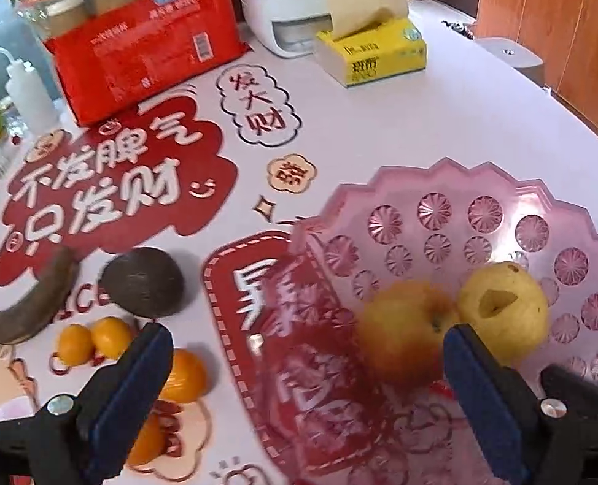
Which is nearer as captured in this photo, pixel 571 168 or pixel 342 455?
pixel 342 455

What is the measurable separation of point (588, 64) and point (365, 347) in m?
1.885

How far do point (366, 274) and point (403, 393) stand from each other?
0.090 meters

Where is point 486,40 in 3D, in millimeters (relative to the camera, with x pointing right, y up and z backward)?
(751, 803, -1215)

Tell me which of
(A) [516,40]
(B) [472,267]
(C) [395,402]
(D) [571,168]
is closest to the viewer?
(C) [395,402]

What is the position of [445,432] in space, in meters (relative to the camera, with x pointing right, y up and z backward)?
(0.099, -0.130, -0.220)

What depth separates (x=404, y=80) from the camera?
1.549 feet

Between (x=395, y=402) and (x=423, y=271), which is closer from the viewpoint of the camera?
(x=395, y=402)

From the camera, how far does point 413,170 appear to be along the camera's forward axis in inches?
10.77

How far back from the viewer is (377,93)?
0.456m

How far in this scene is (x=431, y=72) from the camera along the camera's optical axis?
0.482 metres

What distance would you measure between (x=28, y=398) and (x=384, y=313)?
309 millimetres

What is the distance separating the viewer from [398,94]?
451 millimetres

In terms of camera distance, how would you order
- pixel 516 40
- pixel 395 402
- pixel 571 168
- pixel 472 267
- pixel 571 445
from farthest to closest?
pixel 516 40
pixel 571 168
pixel 472 267
pixel 395 402
pixel 571 445

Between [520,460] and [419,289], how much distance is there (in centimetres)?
16.1

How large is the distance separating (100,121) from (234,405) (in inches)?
18.01

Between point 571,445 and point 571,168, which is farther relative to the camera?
point 571,168

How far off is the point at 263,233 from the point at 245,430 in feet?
0.563

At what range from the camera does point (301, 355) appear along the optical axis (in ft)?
0.723

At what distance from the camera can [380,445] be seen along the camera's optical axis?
222 mm

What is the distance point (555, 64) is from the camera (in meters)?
1.431

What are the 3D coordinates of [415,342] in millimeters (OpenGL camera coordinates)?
(66, -58, -204)

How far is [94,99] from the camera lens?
1.484ft
